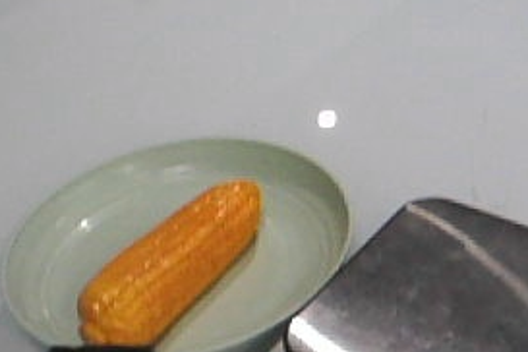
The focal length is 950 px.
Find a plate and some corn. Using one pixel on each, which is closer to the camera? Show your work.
Plate: pixel (103, 209), depth ≈ 59.9 cm
Corn: pixel (149, 285), depth ≈ 48.7 cm
Comparison: 48.7 < 59.9
Closer: corn
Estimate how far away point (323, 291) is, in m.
0.478
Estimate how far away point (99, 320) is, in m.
0.472
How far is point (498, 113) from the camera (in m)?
0.681
